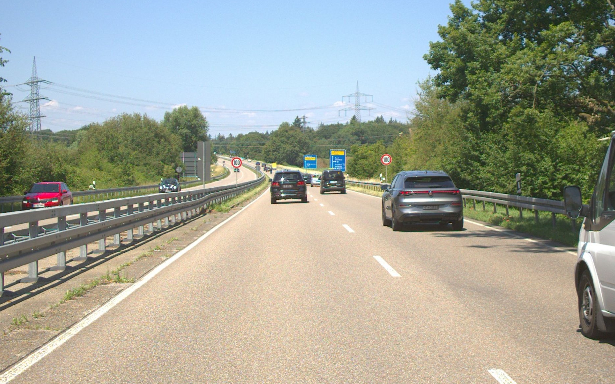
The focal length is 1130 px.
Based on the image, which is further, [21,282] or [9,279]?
[21,282]

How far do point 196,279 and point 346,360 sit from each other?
710 centimetres

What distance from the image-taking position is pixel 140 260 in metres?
19.4

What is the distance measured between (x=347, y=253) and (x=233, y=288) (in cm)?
639

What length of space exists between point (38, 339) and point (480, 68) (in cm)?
4291

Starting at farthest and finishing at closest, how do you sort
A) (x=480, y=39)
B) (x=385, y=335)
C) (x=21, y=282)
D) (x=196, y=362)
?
(x=480, y=39) → (x=21, y=282) → (x=385, y=335) → (x=196, y=362)

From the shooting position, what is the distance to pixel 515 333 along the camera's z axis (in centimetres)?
1089

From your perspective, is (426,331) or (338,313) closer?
(426,331)

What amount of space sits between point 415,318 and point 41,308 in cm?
417

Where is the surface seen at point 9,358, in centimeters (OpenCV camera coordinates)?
(-247, 138, 942)

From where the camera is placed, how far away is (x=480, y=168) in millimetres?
50938

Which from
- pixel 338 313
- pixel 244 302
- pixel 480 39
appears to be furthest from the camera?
pixel 480 39

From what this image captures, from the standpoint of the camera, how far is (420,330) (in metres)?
11.1

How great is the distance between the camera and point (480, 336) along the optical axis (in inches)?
417

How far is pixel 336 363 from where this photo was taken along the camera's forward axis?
9.05m

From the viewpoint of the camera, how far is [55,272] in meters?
17.5

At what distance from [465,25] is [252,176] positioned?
25961 mm

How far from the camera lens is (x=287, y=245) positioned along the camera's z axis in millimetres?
23610

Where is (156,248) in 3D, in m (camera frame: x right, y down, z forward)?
(-3.04, 1.13, 22.79)

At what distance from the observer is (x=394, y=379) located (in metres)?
8.36

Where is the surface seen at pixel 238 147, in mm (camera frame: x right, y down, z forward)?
(-4741, -3024, 77694)

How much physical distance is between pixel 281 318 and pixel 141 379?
12.2ft

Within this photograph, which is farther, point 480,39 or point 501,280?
point 480,39
